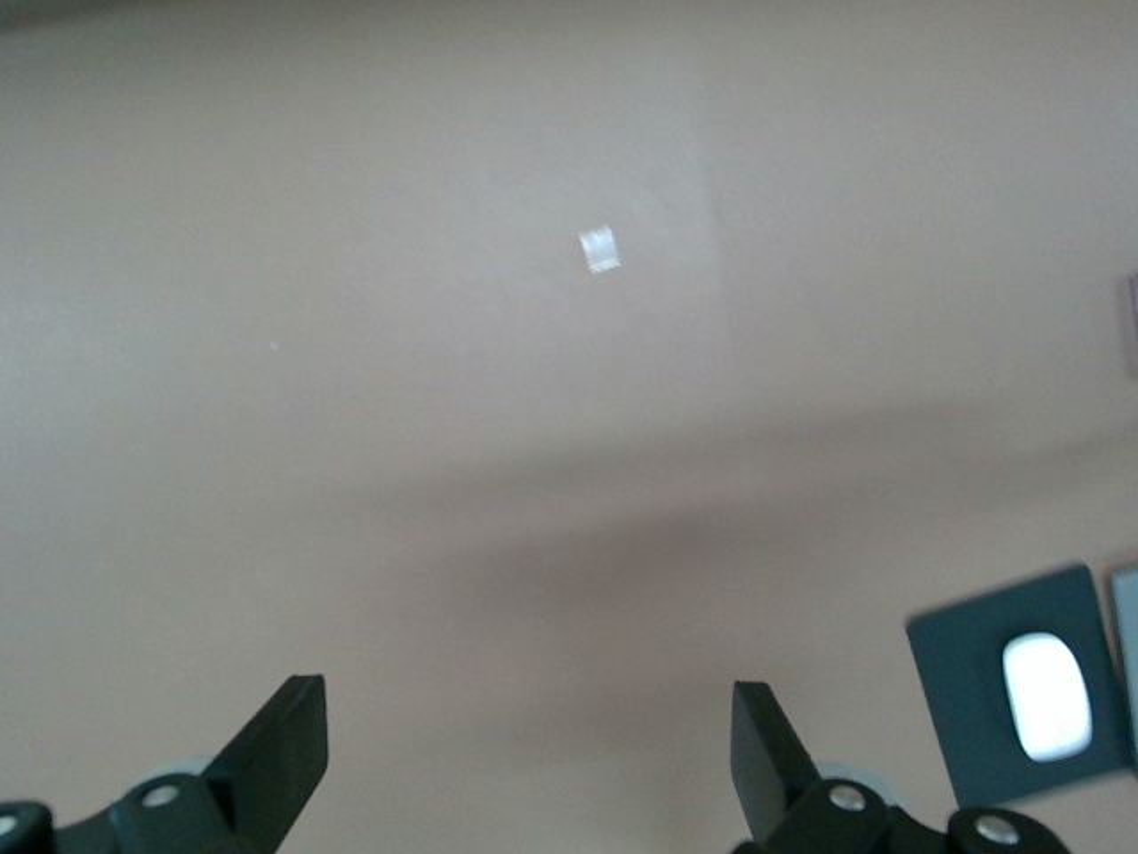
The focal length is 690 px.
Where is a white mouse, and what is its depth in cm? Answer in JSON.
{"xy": [1044, 684], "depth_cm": 58.0}
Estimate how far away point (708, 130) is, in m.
0.533
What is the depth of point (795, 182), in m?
0.538
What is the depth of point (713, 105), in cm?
53.0
